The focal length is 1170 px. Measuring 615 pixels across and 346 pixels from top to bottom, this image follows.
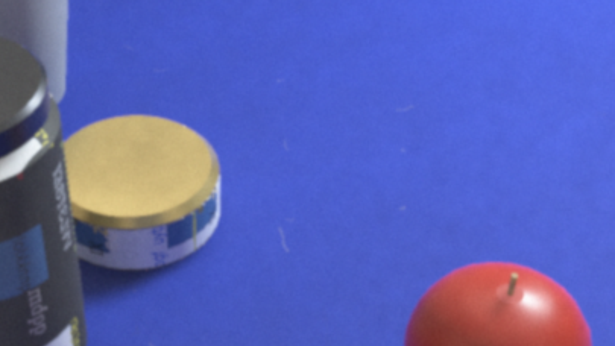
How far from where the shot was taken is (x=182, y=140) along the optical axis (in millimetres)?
583

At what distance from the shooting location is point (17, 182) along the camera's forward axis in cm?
41.7

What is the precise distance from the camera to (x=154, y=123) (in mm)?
592

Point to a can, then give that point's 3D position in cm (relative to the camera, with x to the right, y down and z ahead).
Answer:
(141, 191), at (-7.8, 0.9, 55.2)

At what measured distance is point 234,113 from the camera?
2.164 ft

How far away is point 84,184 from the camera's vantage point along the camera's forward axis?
1.819 feet

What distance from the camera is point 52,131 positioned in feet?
1.414

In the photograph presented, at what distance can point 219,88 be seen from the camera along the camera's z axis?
0.676 meters

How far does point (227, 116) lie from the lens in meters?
0.657
